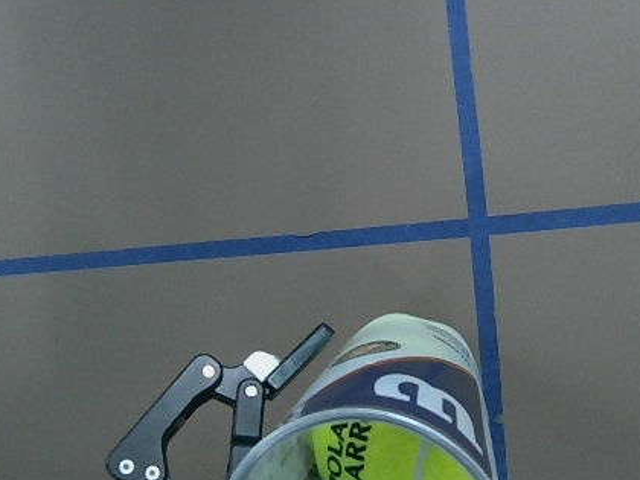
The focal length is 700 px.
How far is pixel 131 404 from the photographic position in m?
0.419

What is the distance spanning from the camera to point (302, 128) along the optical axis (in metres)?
0.397

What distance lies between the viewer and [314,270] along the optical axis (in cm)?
39.5

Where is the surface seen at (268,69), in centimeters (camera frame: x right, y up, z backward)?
(-2.9, 9.6, -40.1)

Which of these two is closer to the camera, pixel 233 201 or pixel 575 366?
pixel 575 366

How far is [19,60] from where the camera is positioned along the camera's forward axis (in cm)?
43.6

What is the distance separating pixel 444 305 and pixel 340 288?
0.058 metres

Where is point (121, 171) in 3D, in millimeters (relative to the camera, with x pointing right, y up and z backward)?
(-118, 41, -421)

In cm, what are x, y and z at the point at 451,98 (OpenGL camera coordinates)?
(7.0, 7.6, -37.8)

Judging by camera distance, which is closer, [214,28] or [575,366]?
[575,366]

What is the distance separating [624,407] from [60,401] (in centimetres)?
32.5

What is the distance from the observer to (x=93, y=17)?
0.425m

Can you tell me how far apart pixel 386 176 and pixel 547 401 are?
0.147 meters

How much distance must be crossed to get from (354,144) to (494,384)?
151mm

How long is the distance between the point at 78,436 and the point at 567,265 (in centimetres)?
30.3

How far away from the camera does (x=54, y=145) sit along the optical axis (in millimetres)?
431

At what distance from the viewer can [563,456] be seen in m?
0.365

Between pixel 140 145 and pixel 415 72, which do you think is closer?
pixel 415 72

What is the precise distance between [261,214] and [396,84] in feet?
0.341

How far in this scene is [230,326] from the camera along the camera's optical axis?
0.406 meters

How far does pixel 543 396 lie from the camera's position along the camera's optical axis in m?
0.367
